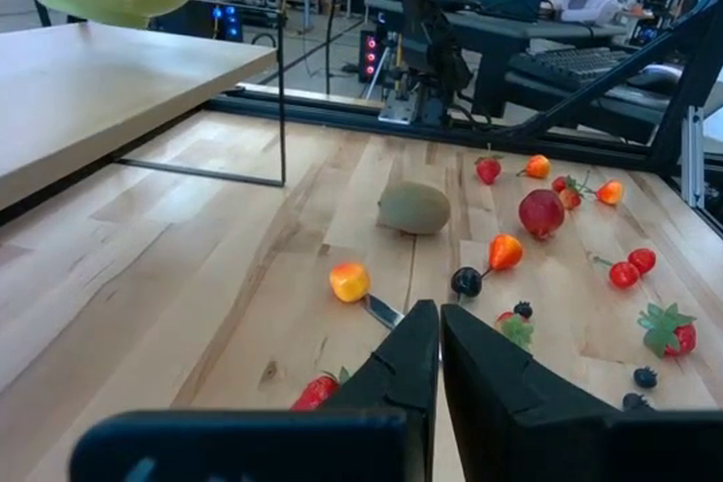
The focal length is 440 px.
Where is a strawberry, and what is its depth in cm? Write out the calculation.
Position in the image: (669, 335)
Opposite edges: (667, 308), (667, 354)
Apparent span = 354 − 308 = 46 px
Real span ≈ 3.4 cm
Distance from the camera = focal length × real span ÷ apparent span = 440 × 3.4 ÷ 46 = 32.5 cm
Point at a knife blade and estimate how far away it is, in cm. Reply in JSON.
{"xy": [388, 315], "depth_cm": 33.5}
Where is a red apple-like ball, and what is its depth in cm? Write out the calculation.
Position in the image: (540, 208)
Opposite edges: (522, 223), (561, 203)
Apparent span = √((561 − 522)² + (223 − 203)²) = 44 px
Real span ≈ 4.3 cm
Distance from the camera = focal length × real span ÷ apparent span = 440 × 4.3 ÷ 44 = 43.0 cm
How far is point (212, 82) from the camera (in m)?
0.306
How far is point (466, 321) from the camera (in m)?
0.092
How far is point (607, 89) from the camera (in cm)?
67.6
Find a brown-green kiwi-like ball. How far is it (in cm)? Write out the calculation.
Position in the image: (412, 205)
Opposite edges: (379, 199), (448, 216)
Apparent span = √((448 − 379)² + (216 − 199)²) = 71 px
Real span ≈ 7.1 cm
Distance from the camera = focal length × real span ÷ apparent span = 440 × 7.1 ÷ 71 = 44.0 cm
